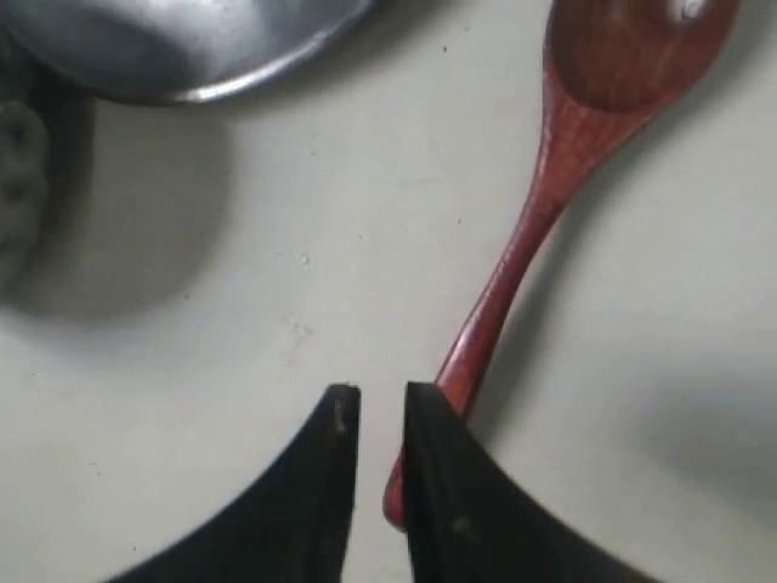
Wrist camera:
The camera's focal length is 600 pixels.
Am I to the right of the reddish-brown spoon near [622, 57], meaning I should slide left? No
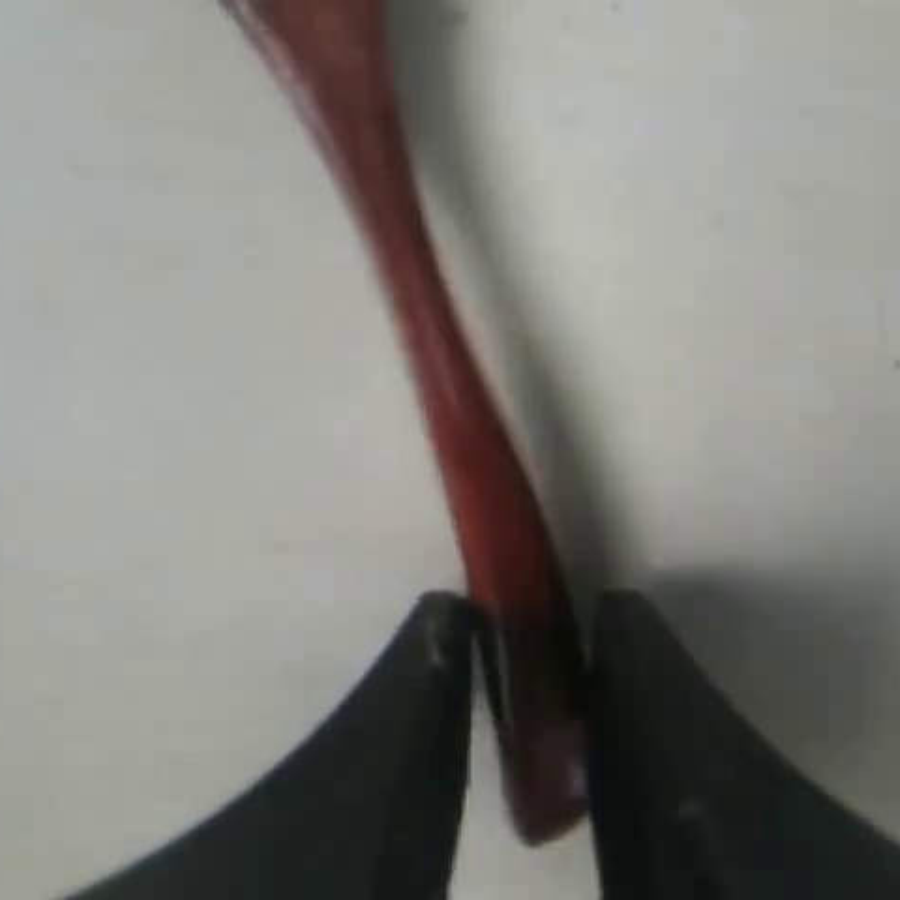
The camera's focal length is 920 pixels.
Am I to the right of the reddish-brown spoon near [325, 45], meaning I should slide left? Yes
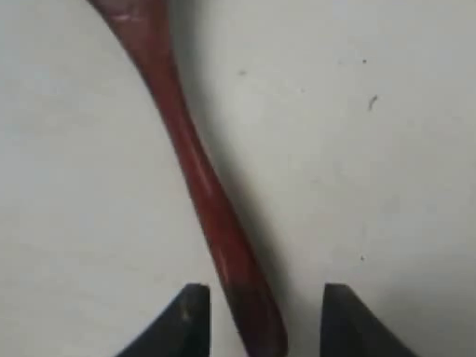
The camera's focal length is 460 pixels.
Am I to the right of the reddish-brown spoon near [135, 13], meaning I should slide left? Yes
